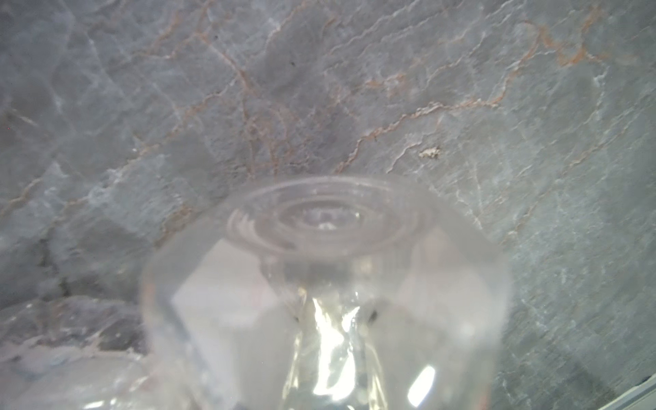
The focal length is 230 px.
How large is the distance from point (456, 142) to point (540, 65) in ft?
0.180

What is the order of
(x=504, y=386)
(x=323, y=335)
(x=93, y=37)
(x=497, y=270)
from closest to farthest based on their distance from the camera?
(x=93, y=37) → (x=323, y=335) → (x=497, y=270) → (x=504, y=386)

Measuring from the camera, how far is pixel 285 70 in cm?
9.3

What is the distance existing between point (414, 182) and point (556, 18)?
9.9cm

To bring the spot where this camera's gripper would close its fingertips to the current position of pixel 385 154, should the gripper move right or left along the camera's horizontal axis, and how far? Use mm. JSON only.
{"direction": "right", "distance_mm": 26}

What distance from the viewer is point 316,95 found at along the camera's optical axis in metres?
0.097

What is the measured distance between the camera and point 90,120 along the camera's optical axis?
0.084 meters

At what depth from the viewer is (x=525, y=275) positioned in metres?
0.139

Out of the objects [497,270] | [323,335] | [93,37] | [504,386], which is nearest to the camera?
[93,37]

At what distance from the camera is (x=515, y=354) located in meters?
0.151

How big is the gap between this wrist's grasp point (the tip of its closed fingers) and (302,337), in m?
0.028

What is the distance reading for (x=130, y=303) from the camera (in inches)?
3.86

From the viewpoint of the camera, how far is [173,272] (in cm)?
9.8

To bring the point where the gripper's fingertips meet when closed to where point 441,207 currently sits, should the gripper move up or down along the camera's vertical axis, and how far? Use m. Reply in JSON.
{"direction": "up", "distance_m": 0.046}

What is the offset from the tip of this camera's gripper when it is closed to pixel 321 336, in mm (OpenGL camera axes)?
(-4, -13, -17)

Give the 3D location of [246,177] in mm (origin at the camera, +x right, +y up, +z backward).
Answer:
(-36, 8, -97)

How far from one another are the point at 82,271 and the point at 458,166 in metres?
0.171

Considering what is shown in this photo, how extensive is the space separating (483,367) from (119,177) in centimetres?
21.7

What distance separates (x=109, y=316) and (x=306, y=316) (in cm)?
8.3

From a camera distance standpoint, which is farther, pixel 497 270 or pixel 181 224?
pixel 497 270

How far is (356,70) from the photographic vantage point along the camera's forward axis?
98 mm

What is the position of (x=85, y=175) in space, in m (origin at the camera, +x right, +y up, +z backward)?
(-0.093, 0.008, -0.087)

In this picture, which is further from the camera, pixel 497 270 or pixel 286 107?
pixel 497 270

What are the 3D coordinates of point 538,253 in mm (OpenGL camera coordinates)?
(123, -31, -137)

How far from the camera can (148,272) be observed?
97 mm
